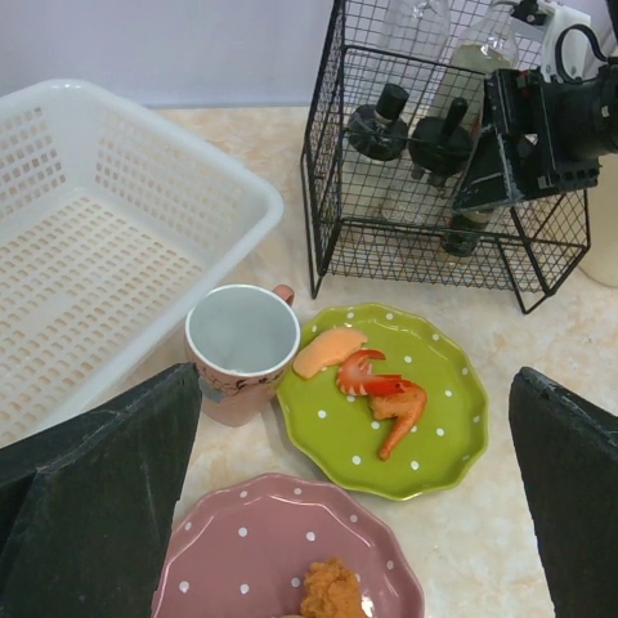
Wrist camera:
[request] Is the green plate seen at (334,430) to the right of the parallel jaws?
A: Yes B: No
[reply] B
[request] What's the sideways direction that gets the gripper clear of the mug?
A: left B: right
[reply] B
[request] Which sideways direction should the gripper take to line up with the pink plate seen at (273,524)?
A: right B: left
[reply] B
[request] If the robot picked up the green plate seen at (334,430) and carried it over to the mug, would it move up or down in the image?
A: down B: up
[reply] B
[request] Tell me whether the mug needs to go down or up in the image to reach the pink plate seen at (273,524).
A: down B: up
[reply] A
